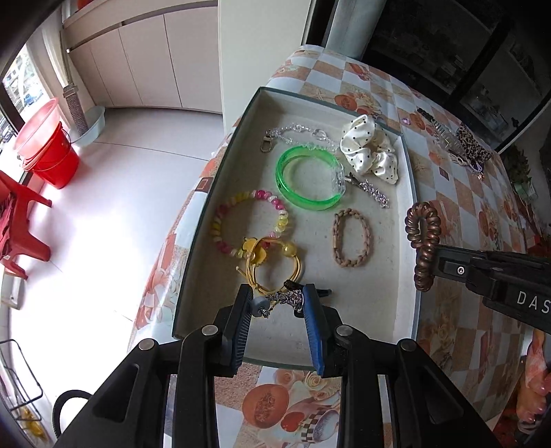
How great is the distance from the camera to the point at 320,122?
0.263 metres

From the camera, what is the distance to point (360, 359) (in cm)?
6.2

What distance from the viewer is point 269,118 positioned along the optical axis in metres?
0.250

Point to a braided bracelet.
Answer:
(351, 243)

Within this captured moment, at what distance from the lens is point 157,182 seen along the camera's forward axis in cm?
83.0

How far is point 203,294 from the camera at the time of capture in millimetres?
173

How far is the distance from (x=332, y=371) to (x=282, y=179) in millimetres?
176

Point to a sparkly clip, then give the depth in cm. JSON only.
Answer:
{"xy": [373, 193], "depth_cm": 22.8}

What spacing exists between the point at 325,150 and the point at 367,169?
0.180 feet

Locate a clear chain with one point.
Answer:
(296, 134)

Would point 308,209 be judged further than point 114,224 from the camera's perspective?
No

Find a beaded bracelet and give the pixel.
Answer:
(253, 220)

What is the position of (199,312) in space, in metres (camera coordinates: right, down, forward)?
(-0.068, 0.067, 0.168)

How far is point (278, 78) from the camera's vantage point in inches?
12.10

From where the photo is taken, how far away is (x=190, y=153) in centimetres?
88.8

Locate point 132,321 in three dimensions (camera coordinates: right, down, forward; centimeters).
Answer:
(-57.3, 33.5, 64.1)

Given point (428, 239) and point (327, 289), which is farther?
point (327, 289)

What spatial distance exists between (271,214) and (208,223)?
2.40 inches

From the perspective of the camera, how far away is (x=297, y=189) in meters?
0.218

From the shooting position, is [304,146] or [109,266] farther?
[109,266]

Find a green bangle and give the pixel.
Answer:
(308, 177)

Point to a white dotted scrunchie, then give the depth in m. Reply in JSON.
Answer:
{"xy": [370, 148], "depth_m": 0.230}
